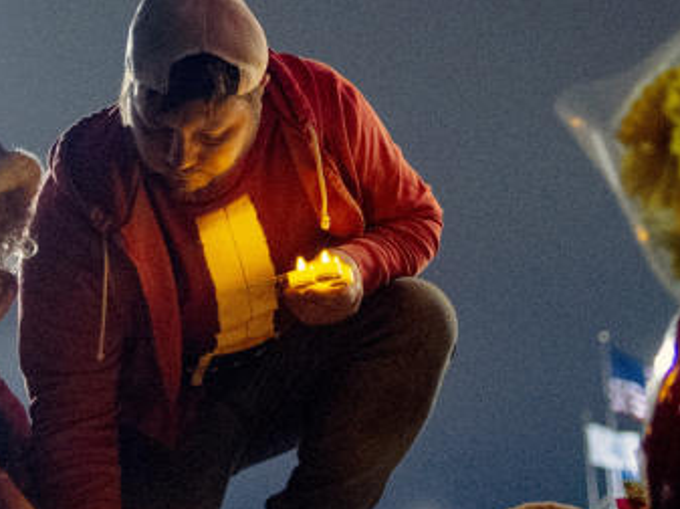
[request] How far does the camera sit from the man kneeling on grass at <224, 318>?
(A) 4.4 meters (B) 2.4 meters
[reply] B
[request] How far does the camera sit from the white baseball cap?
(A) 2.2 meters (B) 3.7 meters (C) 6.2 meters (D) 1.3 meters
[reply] A
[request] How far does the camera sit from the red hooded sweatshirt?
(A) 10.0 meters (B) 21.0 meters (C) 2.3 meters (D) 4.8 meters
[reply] C
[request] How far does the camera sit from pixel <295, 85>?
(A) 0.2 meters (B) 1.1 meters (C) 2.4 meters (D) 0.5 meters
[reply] C
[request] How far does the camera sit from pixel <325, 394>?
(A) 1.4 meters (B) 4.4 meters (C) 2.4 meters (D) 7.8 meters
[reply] C
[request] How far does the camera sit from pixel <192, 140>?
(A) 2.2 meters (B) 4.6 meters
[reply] A
